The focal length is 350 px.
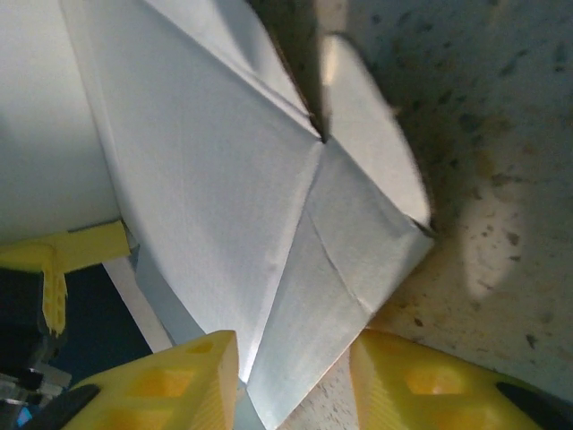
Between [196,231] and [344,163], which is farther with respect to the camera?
[196,231]

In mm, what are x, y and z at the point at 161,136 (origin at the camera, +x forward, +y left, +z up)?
(138, 50, 32)

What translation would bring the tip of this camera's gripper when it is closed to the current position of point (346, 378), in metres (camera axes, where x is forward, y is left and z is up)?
(0.015, -0.017, -0.015)

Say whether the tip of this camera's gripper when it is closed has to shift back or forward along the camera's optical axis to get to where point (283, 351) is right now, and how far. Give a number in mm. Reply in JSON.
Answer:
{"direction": "forward", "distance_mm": 46}

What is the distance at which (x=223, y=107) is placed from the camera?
9.4 centimetres

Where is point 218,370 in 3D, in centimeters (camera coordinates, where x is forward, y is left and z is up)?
(7.5, 1.5, -3.3)

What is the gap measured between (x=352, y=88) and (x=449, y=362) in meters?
0.057

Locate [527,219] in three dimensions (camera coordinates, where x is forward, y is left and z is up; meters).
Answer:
(0.048, -0.033, 0.000)

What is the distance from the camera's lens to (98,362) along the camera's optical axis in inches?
24.82

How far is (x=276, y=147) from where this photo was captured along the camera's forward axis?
84mm

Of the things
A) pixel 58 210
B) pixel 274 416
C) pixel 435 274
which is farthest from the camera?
pixel 58 210

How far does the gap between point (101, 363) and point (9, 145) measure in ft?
1.848

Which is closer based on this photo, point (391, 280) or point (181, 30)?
point (391, 280)

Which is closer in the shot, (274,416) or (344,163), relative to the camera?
(344,163)

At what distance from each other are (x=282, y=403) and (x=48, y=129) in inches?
7.86

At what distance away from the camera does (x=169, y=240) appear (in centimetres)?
19.7

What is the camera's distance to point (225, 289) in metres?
0.160

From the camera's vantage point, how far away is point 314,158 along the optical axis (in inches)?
2.97

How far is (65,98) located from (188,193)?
116mm

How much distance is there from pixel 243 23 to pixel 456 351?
0.267 ft

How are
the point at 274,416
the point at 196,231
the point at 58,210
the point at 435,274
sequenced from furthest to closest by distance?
the point at 58,210, the point at 274,416, the point at 196,231, the point at 435,274

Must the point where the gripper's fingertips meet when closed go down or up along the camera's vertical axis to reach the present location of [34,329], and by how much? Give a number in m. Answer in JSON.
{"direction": "down", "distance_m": 0.030}

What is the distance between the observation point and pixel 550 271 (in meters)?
0.050

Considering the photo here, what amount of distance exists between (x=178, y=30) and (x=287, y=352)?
0.114 m

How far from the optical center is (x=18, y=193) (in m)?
0.214

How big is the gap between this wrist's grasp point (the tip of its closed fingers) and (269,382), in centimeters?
9.3

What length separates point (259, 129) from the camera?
0.086 metres
